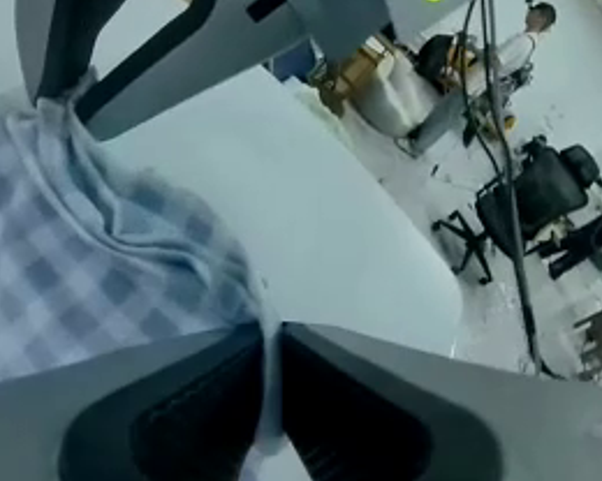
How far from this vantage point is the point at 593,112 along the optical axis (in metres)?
3.796

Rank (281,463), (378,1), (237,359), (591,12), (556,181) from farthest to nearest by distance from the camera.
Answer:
(591,12) > (556,181) > (281,463) > (378,1) > (237,359)

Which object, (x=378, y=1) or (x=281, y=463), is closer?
(x=378, y=1)

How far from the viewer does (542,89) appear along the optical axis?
386.5 cm

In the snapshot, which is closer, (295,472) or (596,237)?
(295,472)

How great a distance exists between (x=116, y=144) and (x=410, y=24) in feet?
0.700

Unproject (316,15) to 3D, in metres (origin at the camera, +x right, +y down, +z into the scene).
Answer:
(0.006, -0.077, 0.104)

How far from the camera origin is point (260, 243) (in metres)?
0.261

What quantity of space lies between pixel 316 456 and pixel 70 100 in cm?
14.2

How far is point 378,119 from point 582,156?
1702 millimetres

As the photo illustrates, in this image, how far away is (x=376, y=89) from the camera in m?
2.448

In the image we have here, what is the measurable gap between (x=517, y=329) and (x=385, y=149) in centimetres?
185.7

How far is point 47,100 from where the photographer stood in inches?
4.20

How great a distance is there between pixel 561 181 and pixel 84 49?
314.0 centimetres

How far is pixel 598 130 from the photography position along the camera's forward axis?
12.803 feet

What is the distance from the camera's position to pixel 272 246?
0.266 meters

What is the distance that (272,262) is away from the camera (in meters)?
0.260

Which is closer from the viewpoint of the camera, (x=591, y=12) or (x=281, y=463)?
(x=281, y=463)

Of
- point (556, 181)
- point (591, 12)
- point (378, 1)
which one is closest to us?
point (378, 1)

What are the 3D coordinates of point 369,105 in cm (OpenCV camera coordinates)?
(55.5, -105.1, 260.1)

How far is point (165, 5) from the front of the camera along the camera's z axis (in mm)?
334

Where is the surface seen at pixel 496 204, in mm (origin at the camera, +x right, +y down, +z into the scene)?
(1464, -216, 2465)

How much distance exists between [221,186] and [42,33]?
0.172 metres
